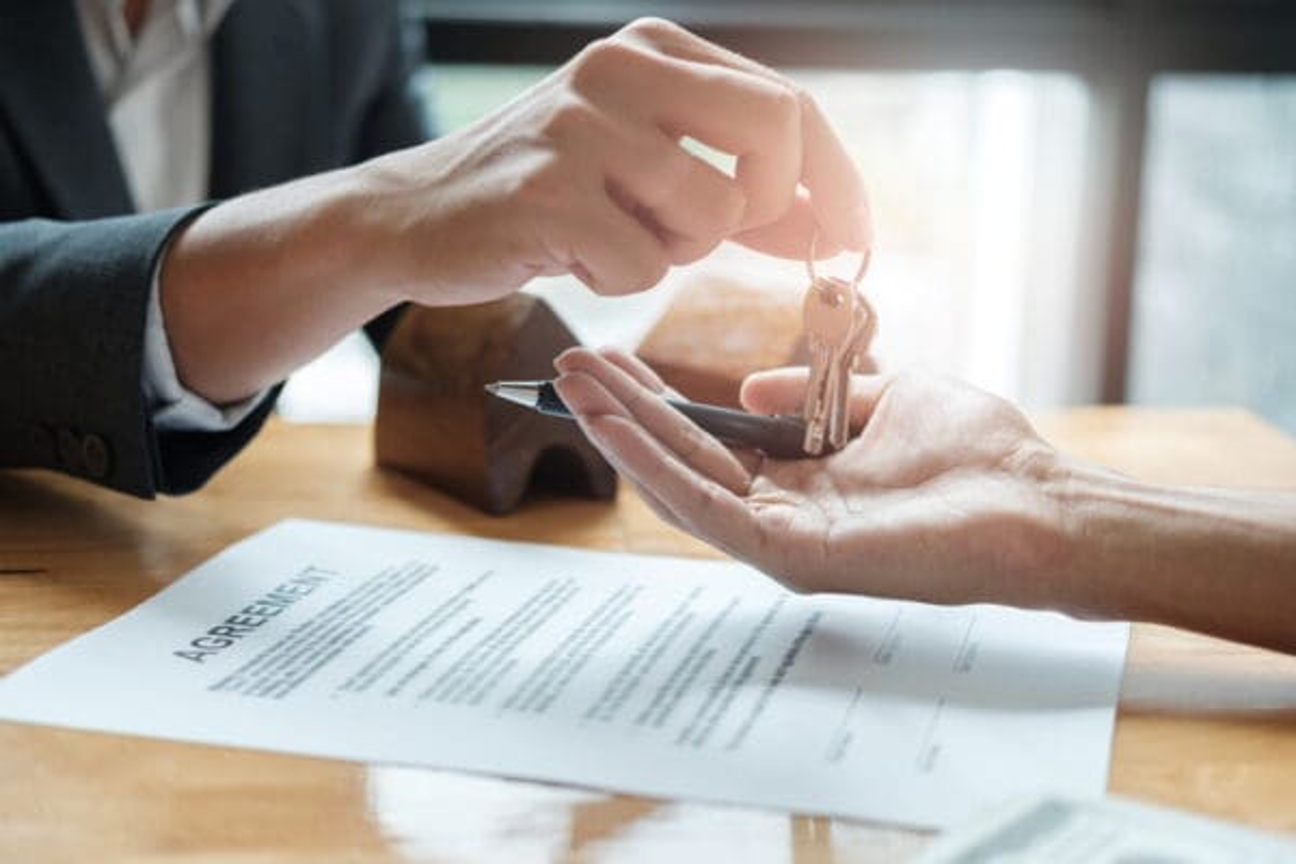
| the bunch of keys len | 3.0 in |
